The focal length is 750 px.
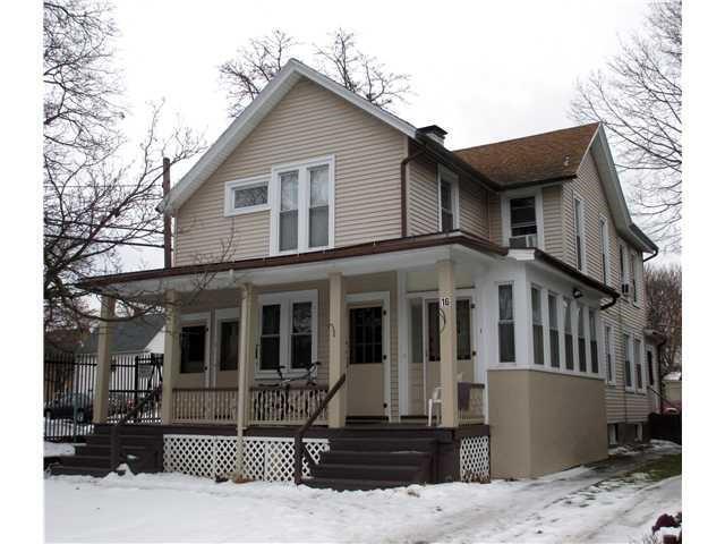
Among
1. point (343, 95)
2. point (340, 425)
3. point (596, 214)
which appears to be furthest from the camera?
point (596, 214)

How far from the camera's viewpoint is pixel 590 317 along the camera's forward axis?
16.6 m

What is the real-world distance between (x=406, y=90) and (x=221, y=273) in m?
17.3

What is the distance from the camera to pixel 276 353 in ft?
48.8

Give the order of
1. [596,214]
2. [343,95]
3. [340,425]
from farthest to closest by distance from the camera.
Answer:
[596,214] → [343,95] → [340,425]

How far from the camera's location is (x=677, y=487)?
34.9 feet

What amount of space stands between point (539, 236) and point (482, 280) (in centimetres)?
414

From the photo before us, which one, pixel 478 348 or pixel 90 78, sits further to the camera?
pixel 90 78

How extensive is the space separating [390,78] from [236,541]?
23271 millimetres

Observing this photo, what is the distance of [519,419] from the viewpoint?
12.2 m

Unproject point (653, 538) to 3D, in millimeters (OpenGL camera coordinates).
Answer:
(2404, -2208, -6246)

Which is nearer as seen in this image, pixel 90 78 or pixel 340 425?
pixel 340 425

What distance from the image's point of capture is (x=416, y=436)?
36.6 feet

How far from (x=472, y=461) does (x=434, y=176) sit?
18.1ft

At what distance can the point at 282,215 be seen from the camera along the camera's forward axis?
48.6 ft

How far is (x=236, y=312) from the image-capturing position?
15.6 m

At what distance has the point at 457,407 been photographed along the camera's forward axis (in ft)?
36.4

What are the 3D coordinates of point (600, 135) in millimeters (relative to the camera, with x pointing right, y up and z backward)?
(5834, 3340, -18469)

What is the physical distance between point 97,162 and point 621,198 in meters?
13.5

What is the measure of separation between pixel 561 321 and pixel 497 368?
2.34 metres

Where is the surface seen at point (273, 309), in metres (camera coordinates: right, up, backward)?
(-1.78, -0.76, -15.07)

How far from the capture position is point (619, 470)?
13.2 metres
